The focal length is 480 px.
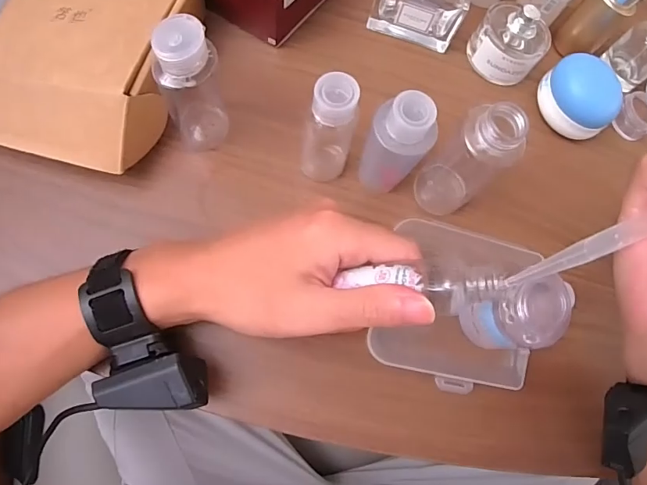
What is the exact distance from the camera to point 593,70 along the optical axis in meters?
0.32

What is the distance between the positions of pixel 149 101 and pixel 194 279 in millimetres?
120

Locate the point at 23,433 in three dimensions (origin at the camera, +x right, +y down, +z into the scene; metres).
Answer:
(-0.394, 0.239, 0.495)

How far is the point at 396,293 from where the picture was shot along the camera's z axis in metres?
0.22

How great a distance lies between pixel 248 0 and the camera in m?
0.30

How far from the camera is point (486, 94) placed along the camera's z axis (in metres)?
0.36

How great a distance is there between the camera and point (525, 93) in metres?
0.36

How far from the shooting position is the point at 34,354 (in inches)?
9.43

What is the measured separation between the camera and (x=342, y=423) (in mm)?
300

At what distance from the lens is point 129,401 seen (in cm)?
25.3

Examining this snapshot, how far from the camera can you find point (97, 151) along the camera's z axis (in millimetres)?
280

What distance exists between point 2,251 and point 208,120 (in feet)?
0.60

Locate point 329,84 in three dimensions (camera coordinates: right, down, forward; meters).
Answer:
(0.002, -0.078, 0.230)

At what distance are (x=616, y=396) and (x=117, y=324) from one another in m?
0.28

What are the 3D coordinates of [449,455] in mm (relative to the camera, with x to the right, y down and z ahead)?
(84, 149, 302)
